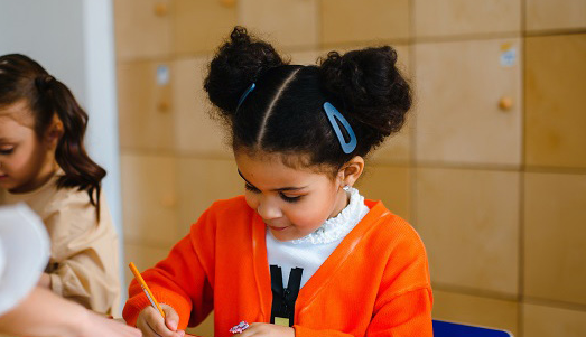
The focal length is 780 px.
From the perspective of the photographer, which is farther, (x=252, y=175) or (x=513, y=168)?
(x=513, y=168)

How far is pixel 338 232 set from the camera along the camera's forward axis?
141cm

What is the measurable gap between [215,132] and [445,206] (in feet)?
3.26

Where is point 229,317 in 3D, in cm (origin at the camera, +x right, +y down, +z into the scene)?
(-12, 28, 144)

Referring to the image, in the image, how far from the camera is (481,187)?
2.50m

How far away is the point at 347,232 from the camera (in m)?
1.40

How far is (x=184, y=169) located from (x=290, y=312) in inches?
76.2

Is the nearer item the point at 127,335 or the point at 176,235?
the point at 127,335

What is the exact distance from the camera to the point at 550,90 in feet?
7.74

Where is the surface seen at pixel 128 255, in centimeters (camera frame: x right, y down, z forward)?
(-75, 40, 351)

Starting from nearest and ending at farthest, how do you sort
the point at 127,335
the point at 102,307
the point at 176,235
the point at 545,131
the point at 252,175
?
the point at 127,335 < the point at 252,175 < the point at 102,307 < the point at 545,131 < the point at 176,235

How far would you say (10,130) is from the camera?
5.81 feet

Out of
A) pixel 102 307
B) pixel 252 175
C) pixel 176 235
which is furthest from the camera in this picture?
pixel 176 235

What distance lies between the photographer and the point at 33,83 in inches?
72.3

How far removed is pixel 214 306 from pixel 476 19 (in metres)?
1.41

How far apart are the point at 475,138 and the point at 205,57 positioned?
45.2 inches

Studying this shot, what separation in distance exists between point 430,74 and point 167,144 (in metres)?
1.24

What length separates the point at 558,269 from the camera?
2.38 meters

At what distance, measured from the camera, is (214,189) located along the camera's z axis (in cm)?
314

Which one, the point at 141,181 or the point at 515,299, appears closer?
the point at 515,299

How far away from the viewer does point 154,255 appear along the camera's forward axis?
339 cm

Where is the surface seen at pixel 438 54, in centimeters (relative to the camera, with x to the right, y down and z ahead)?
(46, -36, 255)

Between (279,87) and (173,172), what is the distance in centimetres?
198
